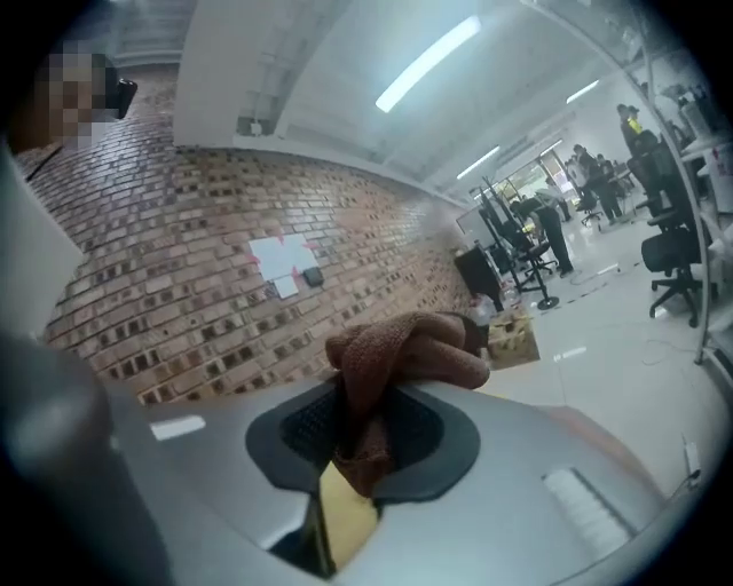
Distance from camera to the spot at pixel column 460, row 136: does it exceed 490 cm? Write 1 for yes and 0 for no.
0

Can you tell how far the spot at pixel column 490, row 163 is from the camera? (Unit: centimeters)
Somewhere near 294.2 cm.

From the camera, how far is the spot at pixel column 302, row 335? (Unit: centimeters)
Roughly 71.0 cm from the viewpoint.

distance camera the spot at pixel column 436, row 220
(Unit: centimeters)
Close to 263.9 cm.

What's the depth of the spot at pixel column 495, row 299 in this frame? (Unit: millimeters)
Its depth is about 1975 mm.

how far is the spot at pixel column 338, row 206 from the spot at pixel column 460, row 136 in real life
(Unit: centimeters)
Just about 316.1 cm.

